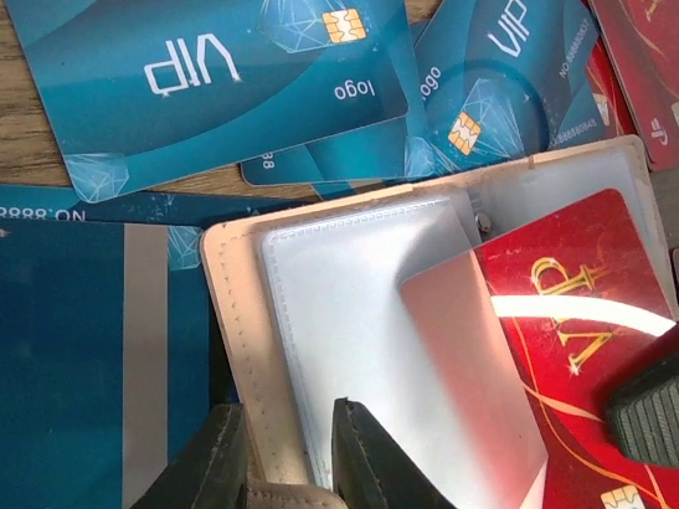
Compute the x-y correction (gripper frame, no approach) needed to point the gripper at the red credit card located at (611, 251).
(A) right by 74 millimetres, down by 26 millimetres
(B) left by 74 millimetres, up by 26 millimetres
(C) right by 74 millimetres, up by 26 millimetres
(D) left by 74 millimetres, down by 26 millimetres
C
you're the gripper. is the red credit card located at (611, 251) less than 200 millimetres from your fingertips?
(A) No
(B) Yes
B
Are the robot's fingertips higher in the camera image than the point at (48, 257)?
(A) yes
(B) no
B
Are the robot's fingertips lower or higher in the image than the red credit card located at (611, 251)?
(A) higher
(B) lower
B
